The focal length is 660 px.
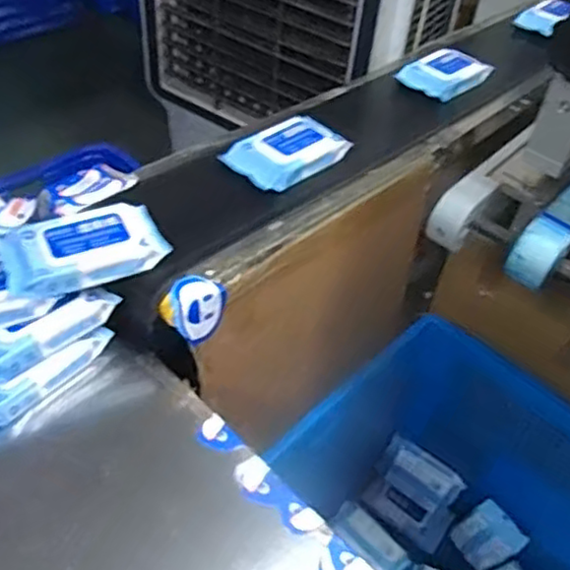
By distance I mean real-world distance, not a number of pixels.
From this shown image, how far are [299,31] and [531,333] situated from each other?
0.781 meters

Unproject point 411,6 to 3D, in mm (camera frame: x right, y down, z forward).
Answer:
(243, -538, 1228)

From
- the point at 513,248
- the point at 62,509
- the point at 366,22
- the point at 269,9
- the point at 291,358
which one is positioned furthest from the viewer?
the point at 269,9

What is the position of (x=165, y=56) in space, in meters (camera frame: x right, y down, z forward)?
(-0.296, -0.570, 1.610)

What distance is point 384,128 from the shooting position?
1.228m

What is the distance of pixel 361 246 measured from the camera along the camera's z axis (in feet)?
3.472

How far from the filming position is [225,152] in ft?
3.190

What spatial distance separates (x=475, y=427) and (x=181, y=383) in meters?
0.733

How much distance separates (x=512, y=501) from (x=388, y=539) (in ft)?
0.864

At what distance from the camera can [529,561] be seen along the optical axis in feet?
4.385

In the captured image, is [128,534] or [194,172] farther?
[194,172]

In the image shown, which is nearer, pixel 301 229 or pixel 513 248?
pixel 513 248

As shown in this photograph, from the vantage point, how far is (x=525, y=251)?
2.538 feet

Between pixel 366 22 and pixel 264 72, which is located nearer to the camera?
pixel 366 22

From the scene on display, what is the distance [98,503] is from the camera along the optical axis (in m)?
0.706

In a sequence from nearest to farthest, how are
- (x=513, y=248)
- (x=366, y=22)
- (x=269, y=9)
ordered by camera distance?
(x=513, y=248) → (x=366, y=22) → (x=269, y=9)

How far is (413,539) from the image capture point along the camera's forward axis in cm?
143.0

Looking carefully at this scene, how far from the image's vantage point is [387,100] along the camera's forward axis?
1229mm

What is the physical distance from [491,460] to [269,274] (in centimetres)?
75.8

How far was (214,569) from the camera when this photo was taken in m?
0.697

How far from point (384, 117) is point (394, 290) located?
1.081ft

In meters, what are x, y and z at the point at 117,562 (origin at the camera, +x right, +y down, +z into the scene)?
(-0.167, 0.276, 0.698)

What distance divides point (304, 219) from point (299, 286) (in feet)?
0.342
